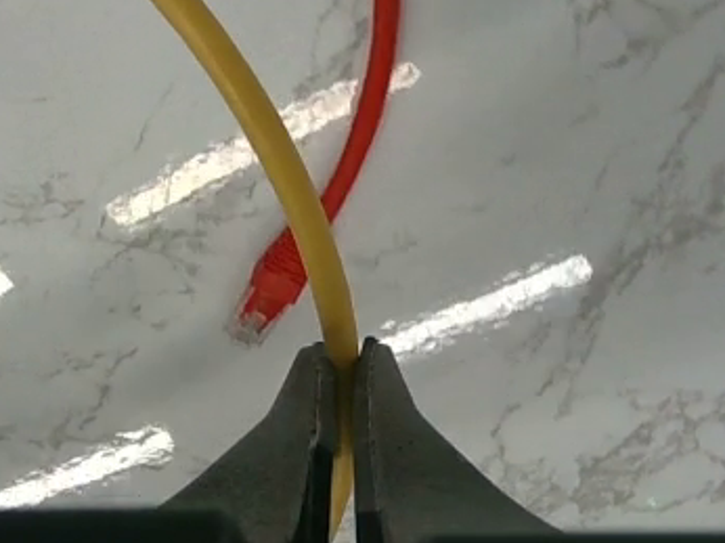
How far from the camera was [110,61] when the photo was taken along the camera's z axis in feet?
0.63

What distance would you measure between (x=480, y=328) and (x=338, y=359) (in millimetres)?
108

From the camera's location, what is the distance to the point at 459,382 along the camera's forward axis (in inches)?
9.84

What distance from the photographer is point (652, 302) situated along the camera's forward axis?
0.755 feet

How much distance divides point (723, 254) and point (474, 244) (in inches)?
2.63

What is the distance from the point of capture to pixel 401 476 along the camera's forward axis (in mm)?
89

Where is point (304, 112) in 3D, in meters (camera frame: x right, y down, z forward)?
(-0.014, -0.038, 0.197)

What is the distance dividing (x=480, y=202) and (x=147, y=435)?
135mm

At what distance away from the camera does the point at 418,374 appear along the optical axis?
0.25m

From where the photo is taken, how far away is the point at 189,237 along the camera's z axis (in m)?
0.22

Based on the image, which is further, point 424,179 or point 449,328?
point 449,328

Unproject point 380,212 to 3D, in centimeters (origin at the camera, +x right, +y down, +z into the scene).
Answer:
(0.5, -1.5, 21.5)

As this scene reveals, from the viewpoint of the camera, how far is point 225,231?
0.721 feet

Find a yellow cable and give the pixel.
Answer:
(174, 1)

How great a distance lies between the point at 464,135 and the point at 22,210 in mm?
118

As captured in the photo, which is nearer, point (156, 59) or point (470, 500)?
point (470, 500)

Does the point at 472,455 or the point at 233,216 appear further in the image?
the point at 472,455

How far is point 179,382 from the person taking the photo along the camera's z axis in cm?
25.3
